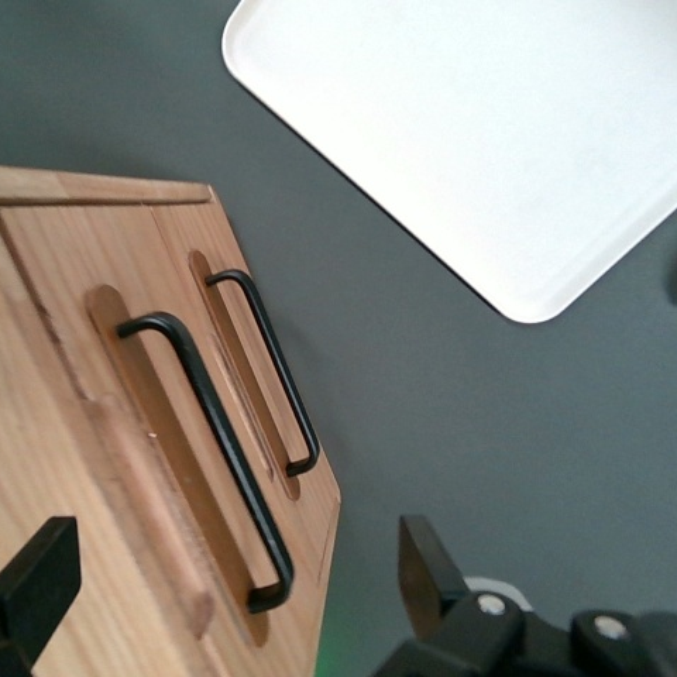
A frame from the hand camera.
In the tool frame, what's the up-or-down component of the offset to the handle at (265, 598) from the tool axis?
down by 10.0 centimetres
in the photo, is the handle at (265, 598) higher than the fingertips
no
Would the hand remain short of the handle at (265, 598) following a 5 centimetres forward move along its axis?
yes
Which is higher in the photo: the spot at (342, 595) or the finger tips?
the finger tips
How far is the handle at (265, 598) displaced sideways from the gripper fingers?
right by 0.8 centimetres
